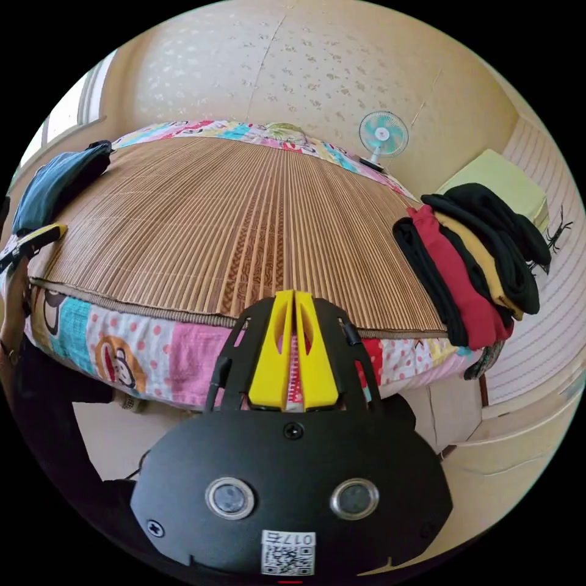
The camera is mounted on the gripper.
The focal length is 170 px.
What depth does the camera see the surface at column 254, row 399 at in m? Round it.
Approximately 0.06 m
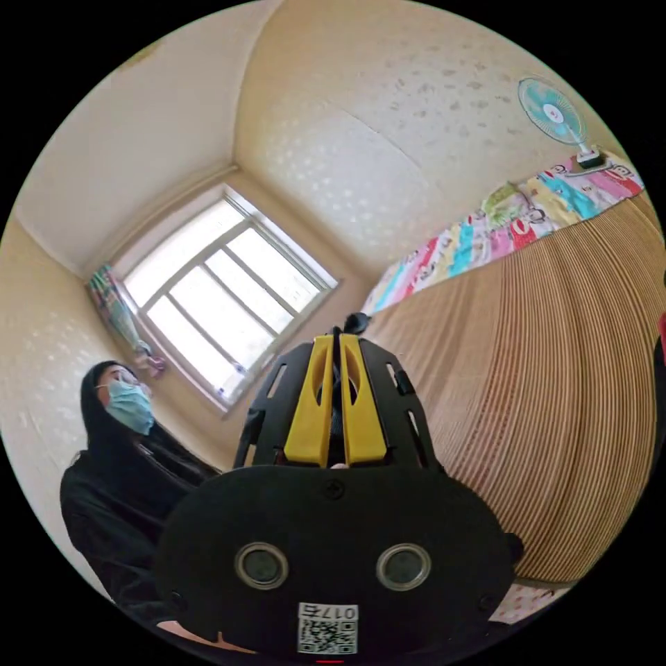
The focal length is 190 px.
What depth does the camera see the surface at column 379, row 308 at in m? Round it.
Approximately 1.27 m
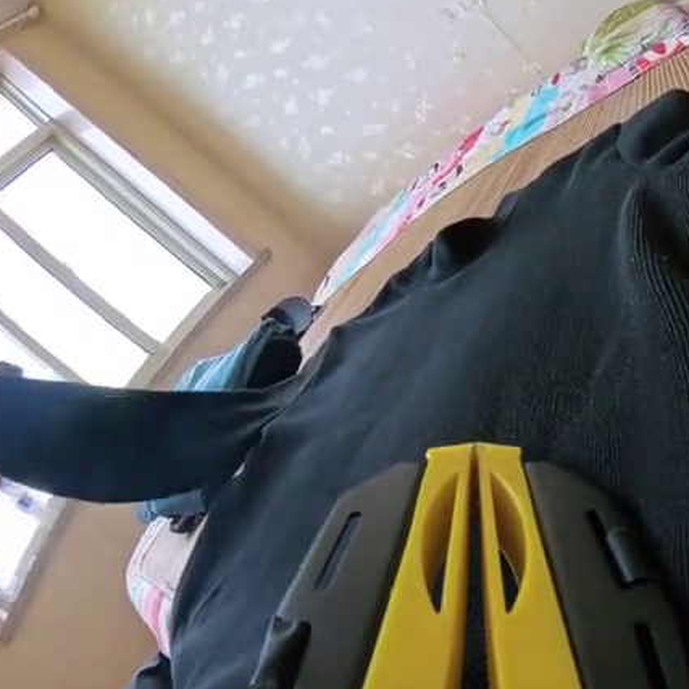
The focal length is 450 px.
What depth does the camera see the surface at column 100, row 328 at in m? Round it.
Approximately 1.83 m
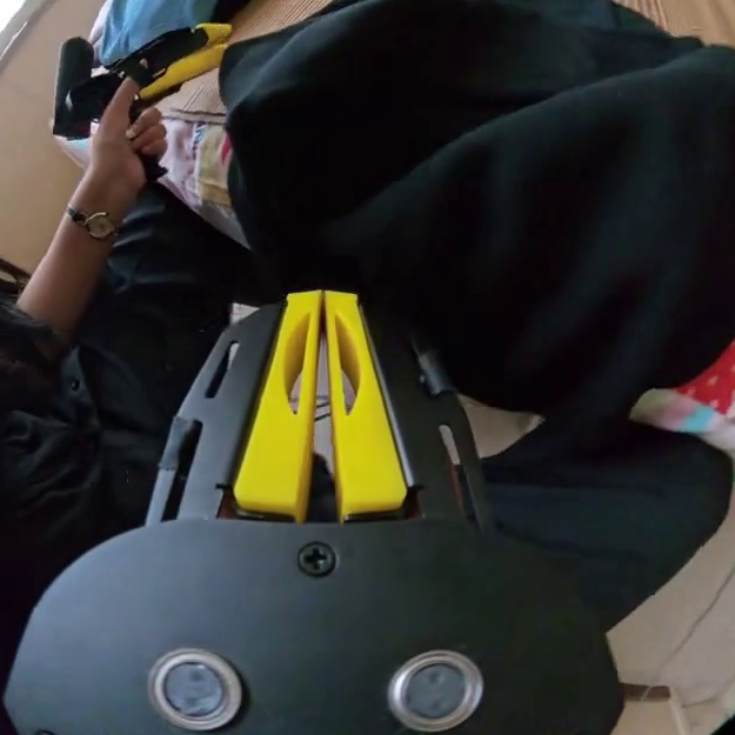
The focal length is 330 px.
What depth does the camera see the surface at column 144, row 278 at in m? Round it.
Approximately 0.34 m
